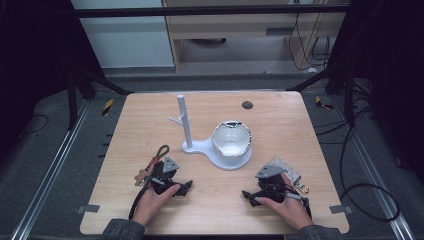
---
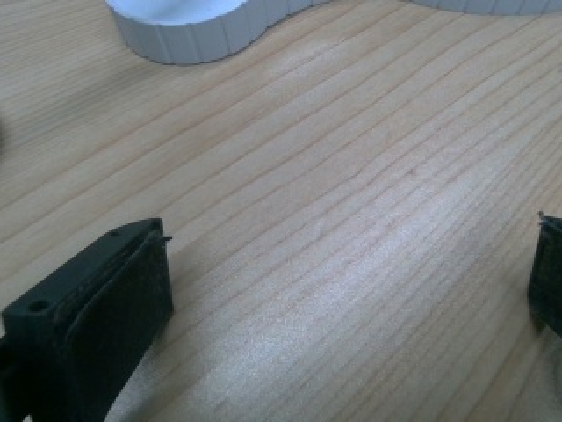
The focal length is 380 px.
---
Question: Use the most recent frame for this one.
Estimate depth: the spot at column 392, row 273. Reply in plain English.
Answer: It's about 9.6 cm away.

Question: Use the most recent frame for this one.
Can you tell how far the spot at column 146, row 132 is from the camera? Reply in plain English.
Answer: That's 12.3 cm.

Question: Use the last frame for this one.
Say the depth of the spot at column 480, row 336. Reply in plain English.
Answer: It's 8.7 cm away.

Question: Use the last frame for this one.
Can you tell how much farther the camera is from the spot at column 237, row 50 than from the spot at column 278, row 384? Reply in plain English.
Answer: Close to 5.0 cm.

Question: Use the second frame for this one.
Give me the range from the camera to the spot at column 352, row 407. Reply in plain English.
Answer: Maybe 8.3 cm.

